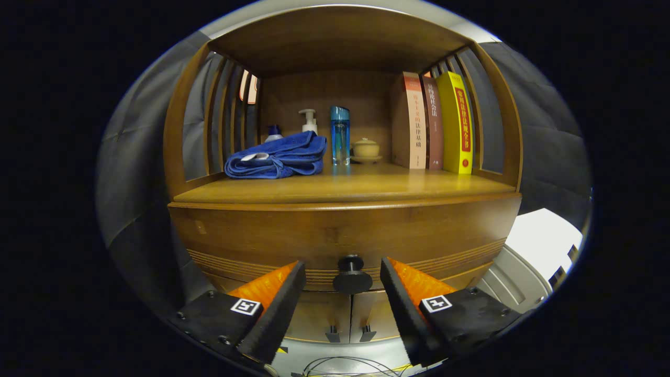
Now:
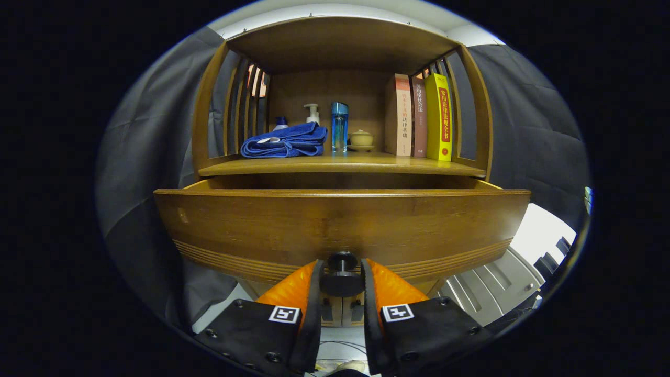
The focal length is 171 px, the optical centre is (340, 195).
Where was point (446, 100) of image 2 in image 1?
[464, 102]
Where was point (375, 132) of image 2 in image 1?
[381, 140]
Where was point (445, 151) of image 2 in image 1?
[465, 162]
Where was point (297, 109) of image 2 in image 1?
[291, 116]
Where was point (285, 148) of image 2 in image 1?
[274, 167]
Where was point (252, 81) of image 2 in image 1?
[238, 86]
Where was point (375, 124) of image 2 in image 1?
[381, 131]
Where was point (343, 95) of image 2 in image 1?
[343, 98]
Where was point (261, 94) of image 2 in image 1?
[251, 100]
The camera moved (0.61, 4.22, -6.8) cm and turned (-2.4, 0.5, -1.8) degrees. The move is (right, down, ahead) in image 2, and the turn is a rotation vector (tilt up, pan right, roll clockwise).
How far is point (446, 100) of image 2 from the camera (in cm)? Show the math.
Match in image 1: (464, 102)
Lens distortion: too large to triangulate
Depth by eye: about 29.7 cm
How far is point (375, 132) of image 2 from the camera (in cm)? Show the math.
Match in image 1: (381, 140)
Lens distortion: too large to triangulate
Depth by eye: about 55.2 cm
